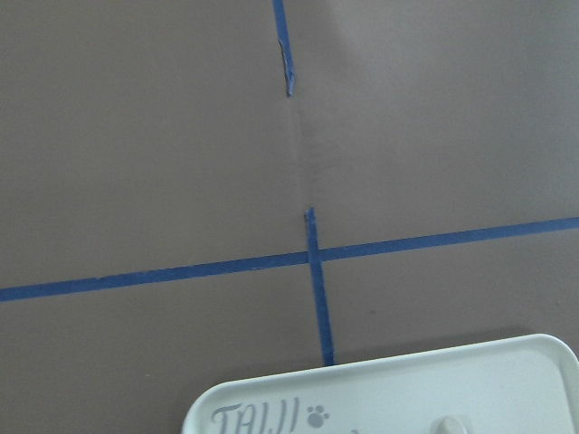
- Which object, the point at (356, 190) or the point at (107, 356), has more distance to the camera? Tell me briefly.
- The point at (356, 190) is farther.
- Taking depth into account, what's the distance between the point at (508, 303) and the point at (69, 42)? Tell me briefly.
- 46.1 cm or so.
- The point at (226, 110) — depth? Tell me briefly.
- The depth is 38.5 cm.
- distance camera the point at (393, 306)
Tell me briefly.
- About 35.9 cm.
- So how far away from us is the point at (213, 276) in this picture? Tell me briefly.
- It's roughly 34.8 cm from the lens.
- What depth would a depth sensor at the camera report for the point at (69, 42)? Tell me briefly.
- Estimated at 38.4 cm.
